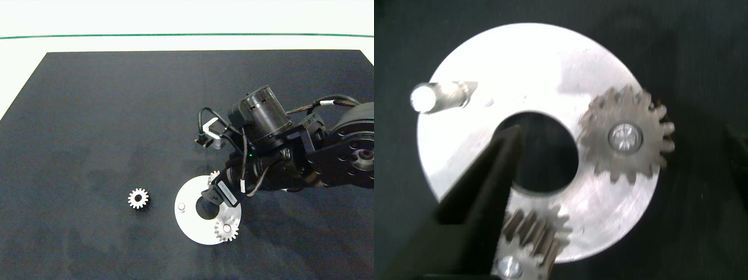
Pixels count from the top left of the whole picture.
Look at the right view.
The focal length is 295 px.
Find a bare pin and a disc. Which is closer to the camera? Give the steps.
Bare pin: pixel (437, 95), depth ~ 13.3 cm
Disc: pixel (464, 152), depth ~ 16.7 cm
Depths: 13.3 < 16.7
Closer to the camera: bare pin
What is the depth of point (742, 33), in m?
0.140
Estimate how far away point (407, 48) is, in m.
0.162
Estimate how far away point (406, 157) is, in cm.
18.1
